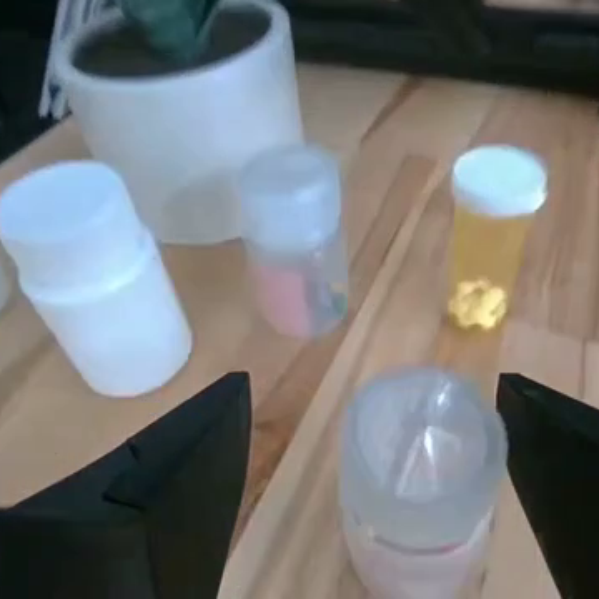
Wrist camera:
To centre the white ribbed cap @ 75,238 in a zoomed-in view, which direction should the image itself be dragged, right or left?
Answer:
Right
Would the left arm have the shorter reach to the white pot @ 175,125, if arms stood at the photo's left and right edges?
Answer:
Yes
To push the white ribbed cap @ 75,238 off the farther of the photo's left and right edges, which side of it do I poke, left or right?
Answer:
Left
